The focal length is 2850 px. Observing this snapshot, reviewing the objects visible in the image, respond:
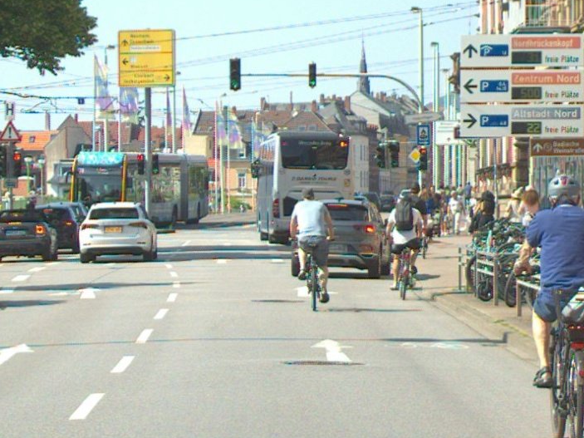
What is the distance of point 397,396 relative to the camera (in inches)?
930

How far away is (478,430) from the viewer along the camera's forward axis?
20008 millimetres

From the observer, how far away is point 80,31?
72.0 meters

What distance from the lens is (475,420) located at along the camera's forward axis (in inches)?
821

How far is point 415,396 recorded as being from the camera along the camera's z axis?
23.7 meters
